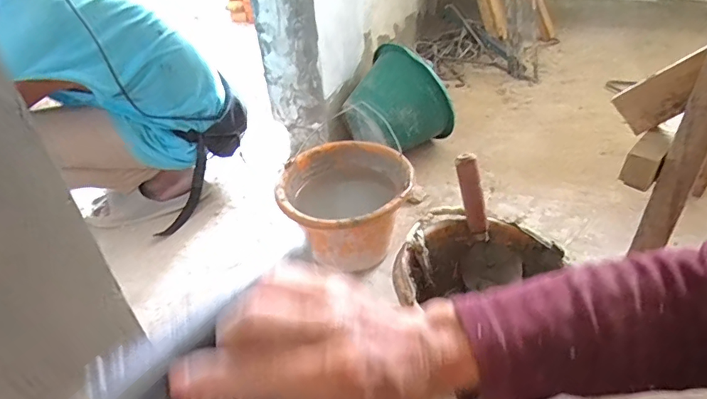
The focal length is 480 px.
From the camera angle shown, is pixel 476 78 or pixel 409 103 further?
pixel 476 78

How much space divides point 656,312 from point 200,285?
2.574 ft

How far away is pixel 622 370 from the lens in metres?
0.315

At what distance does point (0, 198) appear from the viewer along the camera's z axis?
199 millimetres

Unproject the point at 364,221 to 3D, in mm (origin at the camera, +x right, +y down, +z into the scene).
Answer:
(18, 36, 779)

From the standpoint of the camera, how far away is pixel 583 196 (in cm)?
103.8

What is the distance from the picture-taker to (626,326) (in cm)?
29.8

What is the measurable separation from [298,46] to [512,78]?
0.759 metres

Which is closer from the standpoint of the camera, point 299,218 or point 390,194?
point 299,218

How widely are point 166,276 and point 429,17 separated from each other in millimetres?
1334

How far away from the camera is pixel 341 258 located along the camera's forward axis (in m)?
0.866

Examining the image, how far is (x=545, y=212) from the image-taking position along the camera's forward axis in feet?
3.278

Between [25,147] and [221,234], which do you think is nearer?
[25,147]

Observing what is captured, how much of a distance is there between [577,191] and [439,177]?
30.2 centimetres

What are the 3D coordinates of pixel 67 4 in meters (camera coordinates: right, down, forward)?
(-0.447, -0.305, 0.755)

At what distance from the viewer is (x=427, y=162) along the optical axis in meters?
1.177

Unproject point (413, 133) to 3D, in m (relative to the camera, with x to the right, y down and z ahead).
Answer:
(0.136, -0.149, 1.090)

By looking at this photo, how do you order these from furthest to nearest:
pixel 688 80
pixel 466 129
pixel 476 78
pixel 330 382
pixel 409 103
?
pixel 476 78
pixel 466 129
pixel 409 103
pixel 688 80
pixel 330 382

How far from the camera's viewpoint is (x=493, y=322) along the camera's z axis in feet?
0.988

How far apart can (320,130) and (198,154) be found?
10.99 inches

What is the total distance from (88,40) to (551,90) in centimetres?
119.2

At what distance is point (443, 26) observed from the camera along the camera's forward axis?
5.738ft

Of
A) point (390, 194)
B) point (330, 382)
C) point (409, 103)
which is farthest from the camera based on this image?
point (409, 103)
